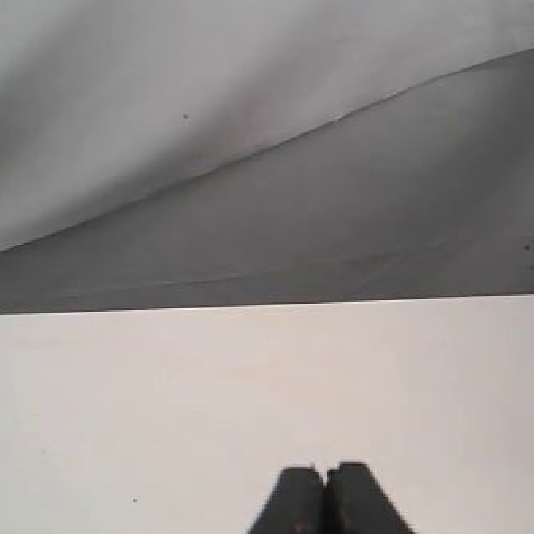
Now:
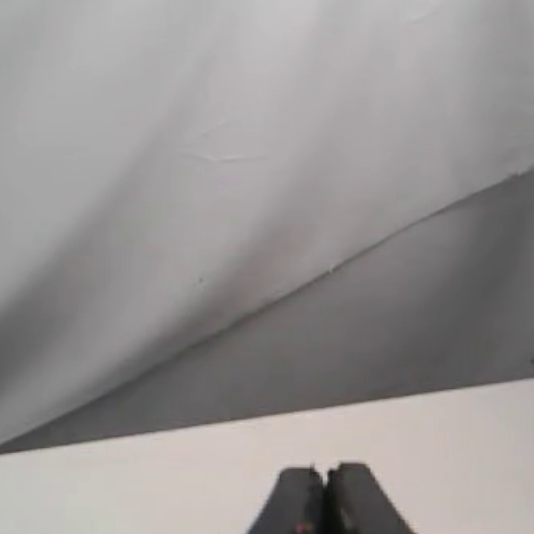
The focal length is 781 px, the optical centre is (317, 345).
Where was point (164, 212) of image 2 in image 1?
[152, 27]
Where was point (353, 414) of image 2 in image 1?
[342, 317]
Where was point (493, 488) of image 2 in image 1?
[483, 438]
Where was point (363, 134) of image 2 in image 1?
out of view
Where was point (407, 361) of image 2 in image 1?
[398, 232]
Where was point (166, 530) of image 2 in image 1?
[124, 446]
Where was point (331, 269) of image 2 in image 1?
[335, 121]
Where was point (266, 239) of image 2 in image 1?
[267, 76]
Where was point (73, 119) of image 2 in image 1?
out of view
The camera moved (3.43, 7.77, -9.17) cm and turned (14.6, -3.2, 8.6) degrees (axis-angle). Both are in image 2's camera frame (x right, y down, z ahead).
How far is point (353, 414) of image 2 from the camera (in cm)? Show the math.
Same point in image 1: (342, 317)
Lens distortion: small
Corrected for the turn = (342, 317) rotated by (-14.6, 3.2, -8.6) degrees = (398, 511)
Shift in y = 511 - 414 = 97 px
Pixels from centre = 511 - 345 = 166 px
Depth = (focal length × move down - pixels from centre × move ahead) / shift = (781 × 7.77 - 166 × (-9.17)) / 97 = (6068.37 - (-1522.22)) / 97 = 7590.59 / 97 = 78.3 cm
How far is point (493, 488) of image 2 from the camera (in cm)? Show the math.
Same point in image 1: (483, 438)
Lens distortion: small
Corrected for the turn = (483, 438) rotated by (-14.6, 3.2, -8.6) degrees = (570, 621)
Shift in y = 621 - 488 = 133 px
Pixels from centre = 621 - 345 = 276 px
Depth = (focal length × move down - pixels from centre × move ahead) / shift = (781 × 7.77 - 276 × (-9.17)) / 133 = (6068.37 - (-2530.92)) / 133 = 8599.29 / 133 = 64.7 cm
